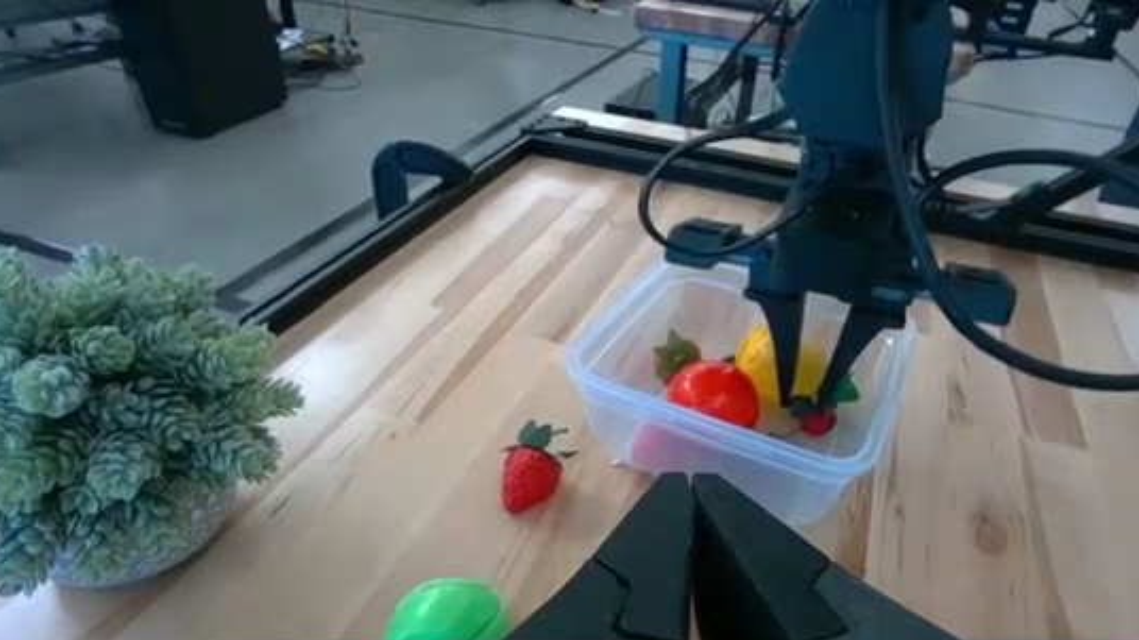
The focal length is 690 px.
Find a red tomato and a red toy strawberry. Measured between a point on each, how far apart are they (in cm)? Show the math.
Red tomato: pixel (710, 390), depth ≈ 38.8 cm
Red toy strawberry: pixel (532, 470), depth ≈ 36.2 cm
Gap across the image ≈ 10.5 cm
Depth gap = 38.8 - 36.2 = 2.6 cm
Straight-line distance = √(gap across the image² + depth gap²) = √(10.5² + 2.6²) = 10.8 cm
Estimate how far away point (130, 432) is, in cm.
25.5
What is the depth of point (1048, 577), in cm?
36.2
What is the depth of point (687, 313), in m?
0.481
